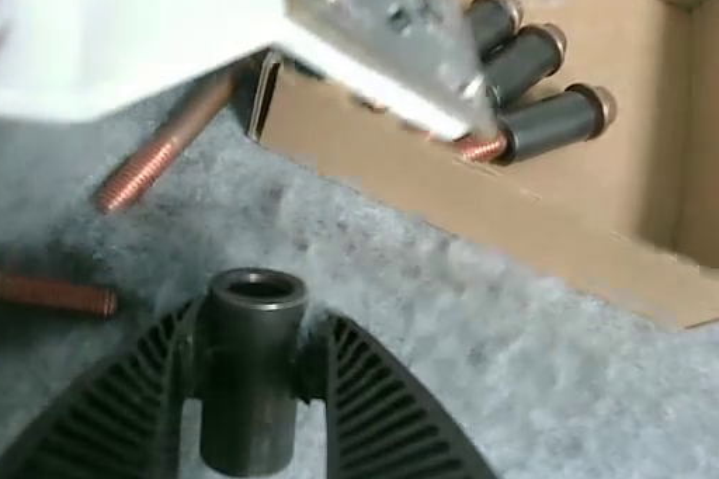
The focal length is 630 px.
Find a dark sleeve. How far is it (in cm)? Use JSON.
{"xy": [253, 381], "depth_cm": 11.3}
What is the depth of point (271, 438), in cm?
11.5
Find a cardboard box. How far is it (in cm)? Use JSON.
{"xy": [413, 163], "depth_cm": 17.8}
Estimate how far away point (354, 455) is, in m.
0.09
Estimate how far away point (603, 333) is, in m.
0.20
